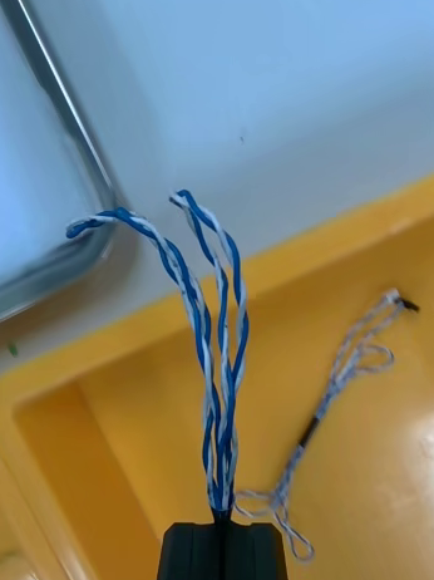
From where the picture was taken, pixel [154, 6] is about 0.272m away.
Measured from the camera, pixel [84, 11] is 0.277m away.
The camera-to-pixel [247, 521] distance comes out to 0.301m.
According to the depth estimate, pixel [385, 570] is 0.297m from the camera.
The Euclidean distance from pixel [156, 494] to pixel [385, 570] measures 0.149m.
